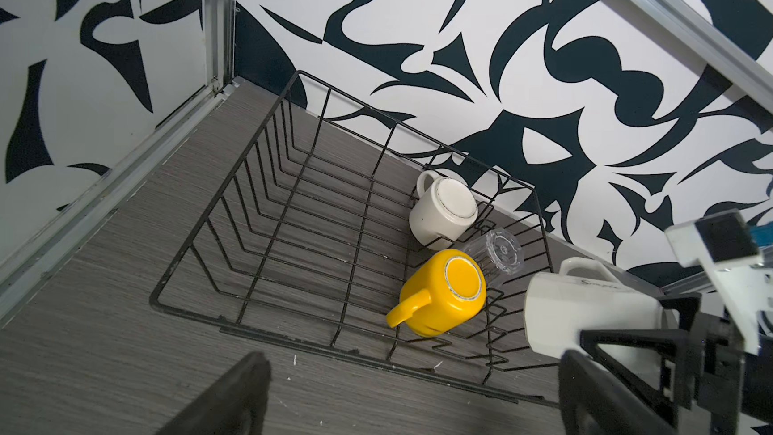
- Tell me: the yellow mug at (442,295) or the white mug at (442,215), which is nearer the camera?
= yellow mug
- Is the white mug at (442,215)'s width under 17 cm? Return a boolean.
= True
